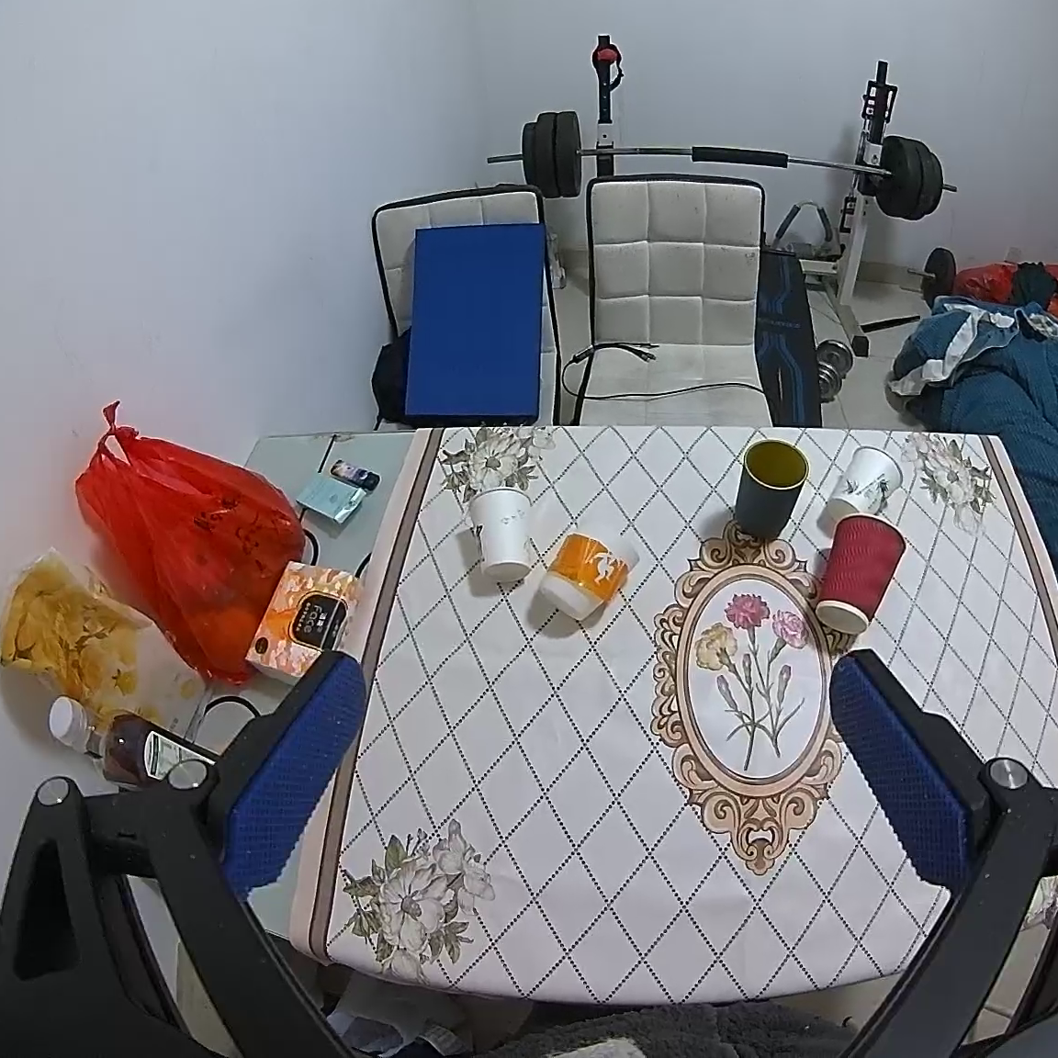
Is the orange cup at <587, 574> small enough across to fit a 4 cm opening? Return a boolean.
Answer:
False
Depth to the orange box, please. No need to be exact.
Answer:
Roughly 53 cm from the viewpoint.
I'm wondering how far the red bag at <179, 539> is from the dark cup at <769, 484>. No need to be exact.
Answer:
Estimated: 64 cm.
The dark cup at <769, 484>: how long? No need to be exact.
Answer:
I'd say 11 cm.
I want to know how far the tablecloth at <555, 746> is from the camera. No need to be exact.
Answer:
That's 50 cm.
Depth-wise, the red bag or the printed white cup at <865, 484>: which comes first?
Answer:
The red bag is closest.
